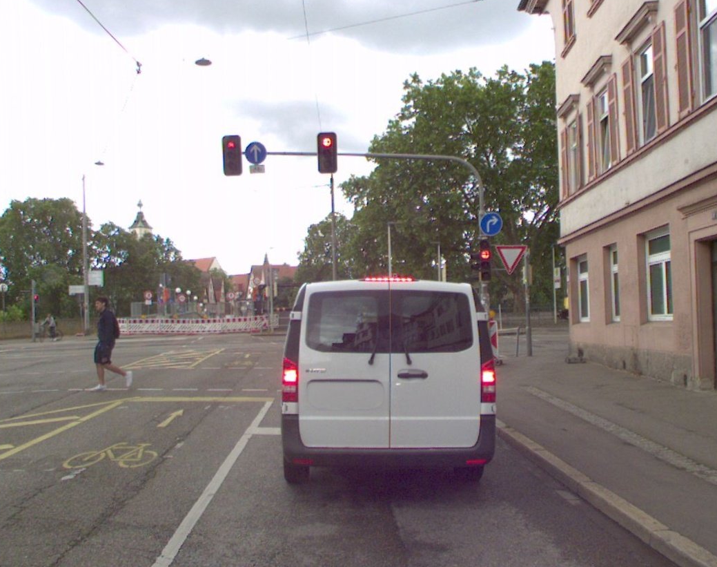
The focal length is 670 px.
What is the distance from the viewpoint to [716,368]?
11354 millimetres

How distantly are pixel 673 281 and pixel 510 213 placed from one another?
108ft

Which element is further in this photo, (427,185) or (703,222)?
(427,185)

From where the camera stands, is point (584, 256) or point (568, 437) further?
point (584, 256)

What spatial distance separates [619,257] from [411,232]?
27726 mm

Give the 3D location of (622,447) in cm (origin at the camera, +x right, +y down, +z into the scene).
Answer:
(285, 177, 724)

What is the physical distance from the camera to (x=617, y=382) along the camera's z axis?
1293 cm

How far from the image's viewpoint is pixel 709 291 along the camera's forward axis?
11.4 metres

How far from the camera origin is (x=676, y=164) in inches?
481

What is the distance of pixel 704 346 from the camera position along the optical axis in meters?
11.4

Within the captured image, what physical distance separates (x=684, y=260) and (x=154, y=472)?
9679mm

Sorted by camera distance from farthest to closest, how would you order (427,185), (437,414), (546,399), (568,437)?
1. (427,185)
2. (546,399)
3. (568,437)
4. (437,414)

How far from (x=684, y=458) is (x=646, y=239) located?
817cm

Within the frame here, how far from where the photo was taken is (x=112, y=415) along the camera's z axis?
400 inches

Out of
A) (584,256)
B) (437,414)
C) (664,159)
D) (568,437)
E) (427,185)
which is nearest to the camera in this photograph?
(437,414)

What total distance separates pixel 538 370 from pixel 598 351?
6.89 ft

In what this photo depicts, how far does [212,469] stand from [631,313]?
10.9m

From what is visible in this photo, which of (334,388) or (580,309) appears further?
(580,309)

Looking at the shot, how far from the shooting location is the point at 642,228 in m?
13.9

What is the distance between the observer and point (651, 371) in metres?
13.5

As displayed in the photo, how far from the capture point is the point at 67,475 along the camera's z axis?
6391 millimetres

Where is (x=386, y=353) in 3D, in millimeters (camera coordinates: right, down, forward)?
(228, 584, 5532)

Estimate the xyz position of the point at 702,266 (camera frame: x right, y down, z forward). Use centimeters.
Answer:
(581, -25, 1148)
